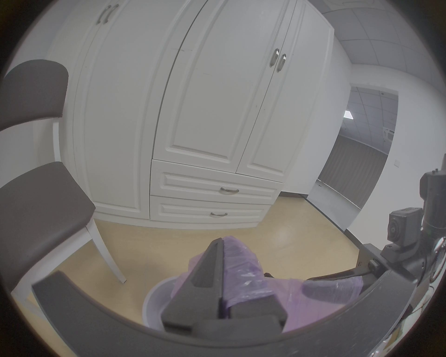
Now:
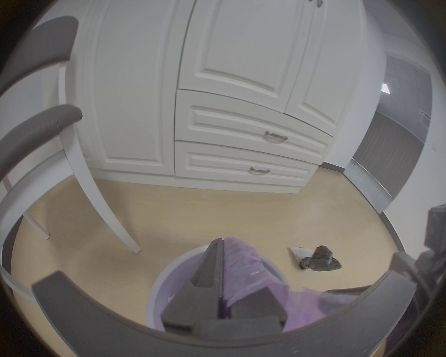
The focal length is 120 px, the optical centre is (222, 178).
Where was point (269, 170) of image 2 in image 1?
[226, 213]
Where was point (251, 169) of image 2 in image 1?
[211, 213]
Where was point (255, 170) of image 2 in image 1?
[215, 214]
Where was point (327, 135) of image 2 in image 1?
[275, 182]
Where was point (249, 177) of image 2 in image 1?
[210, 219]
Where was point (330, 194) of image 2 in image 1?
[289, 223]
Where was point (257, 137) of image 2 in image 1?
[214, 192]
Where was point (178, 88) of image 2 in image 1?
[153, 158]
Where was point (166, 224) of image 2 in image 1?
[144, 259]
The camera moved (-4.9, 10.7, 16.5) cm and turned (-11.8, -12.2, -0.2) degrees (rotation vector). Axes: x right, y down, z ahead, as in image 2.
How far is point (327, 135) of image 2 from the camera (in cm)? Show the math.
Match in image 1: (275, 182)
Lens distortion: too large to triangulate
Estimated depth ≈ 47.5 cm
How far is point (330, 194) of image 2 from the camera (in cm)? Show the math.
Match in image 1: (289, 223)
Lens distortion: too large to triangulate
Estimated depth ≈ 90.0 cm
